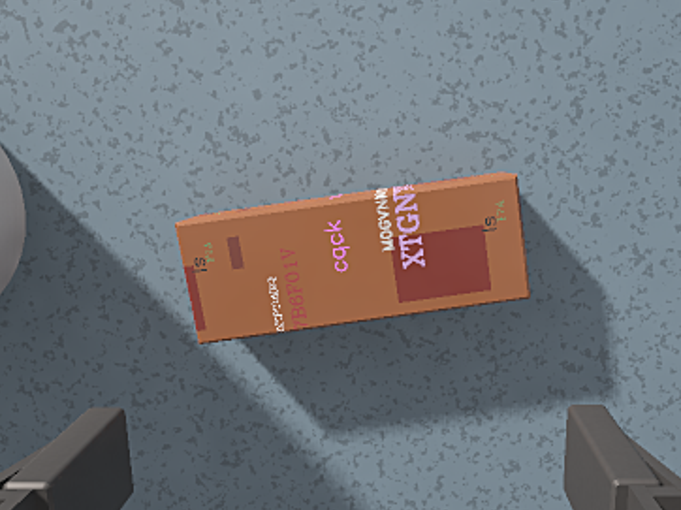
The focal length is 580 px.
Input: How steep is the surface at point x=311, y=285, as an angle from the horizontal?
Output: 0°.
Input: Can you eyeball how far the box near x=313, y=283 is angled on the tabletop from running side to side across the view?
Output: 9°.
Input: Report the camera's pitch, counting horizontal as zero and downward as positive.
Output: 79°.
